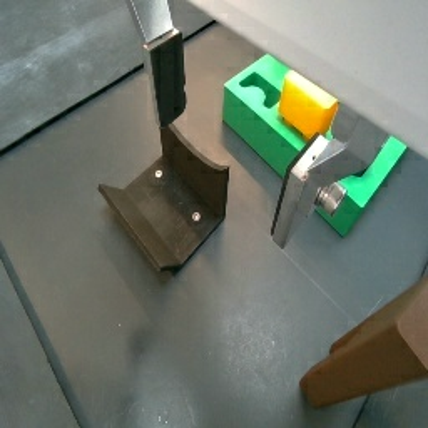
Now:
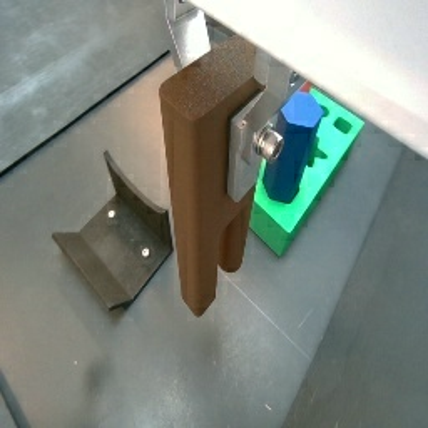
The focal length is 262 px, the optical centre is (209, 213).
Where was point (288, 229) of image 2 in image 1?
[361, 203]
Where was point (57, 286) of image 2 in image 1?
[100, 243]
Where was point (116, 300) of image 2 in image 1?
[166, 261]
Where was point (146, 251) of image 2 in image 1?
[196, 216]
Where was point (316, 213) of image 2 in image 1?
[382, 195]
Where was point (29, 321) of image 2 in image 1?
[70, 276]
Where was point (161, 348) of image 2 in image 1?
[213, 320]
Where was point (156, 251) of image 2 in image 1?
[207, 217]
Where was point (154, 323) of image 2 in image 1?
[205, 293]
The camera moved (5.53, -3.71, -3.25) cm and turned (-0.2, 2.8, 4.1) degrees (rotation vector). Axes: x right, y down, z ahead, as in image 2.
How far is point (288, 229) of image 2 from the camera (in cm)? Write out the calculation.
Match in image 1: (361, 203)
Lens distortion: small
Without the rotation = (361, 203) rotated by (0.2, -2.8, -4.1) degrees = (343, 192)
Shift in x = 343 - 288 = 55 px
Pixels from centre = 343 - 209 = 134 px
Depth = (focal length · move right - pixels from centre · move ahead) / shift = (262 · 5.53 - 134 · (-3.25)) / 55 = (1448.86 - (-435.5)) / 55 = 1884.36 / 55 = 34.3 cm
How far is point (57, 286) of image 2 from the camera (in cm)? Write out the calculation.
Match in image 1: (100, 243)
Lens distortion: small, but non-square pixels can throw off triangulation
Depth by eye ≈ 34.9 cm
